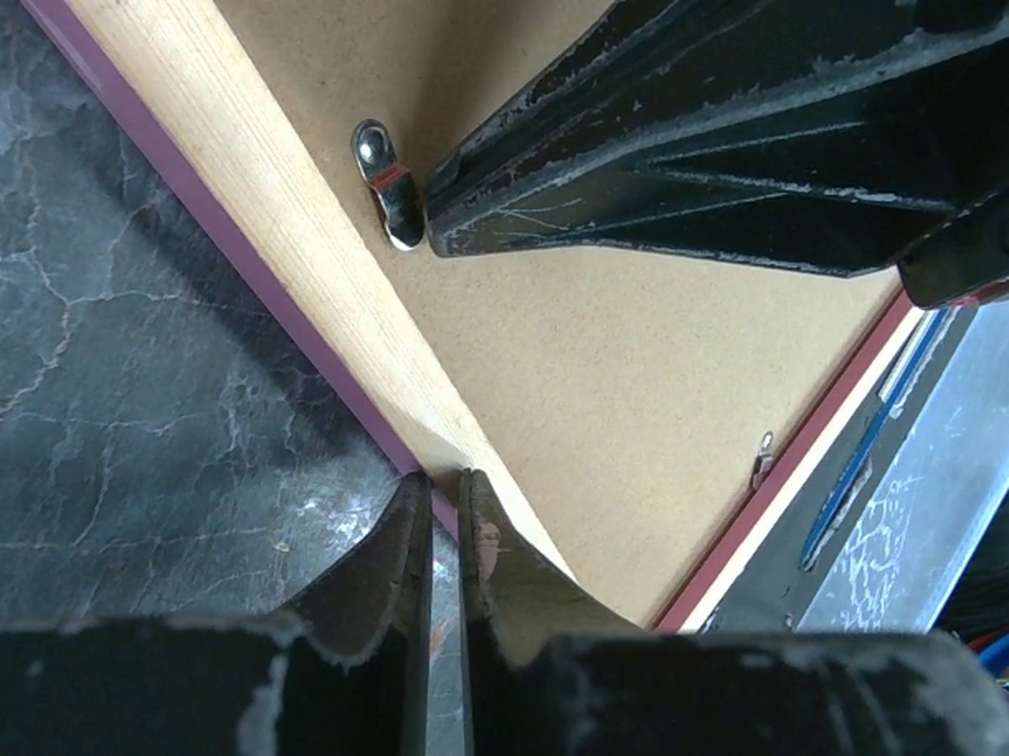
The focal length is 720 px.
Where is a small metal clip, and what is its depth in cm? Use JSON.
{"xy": [390, 180], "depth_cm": 12.1}
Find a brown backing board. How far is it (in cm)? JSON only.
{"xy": [628, 362], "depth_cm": 18.9}
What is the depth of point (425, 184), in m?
0.129
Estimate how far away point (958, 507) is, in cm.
59.6
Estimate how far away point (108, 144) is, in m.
0.102
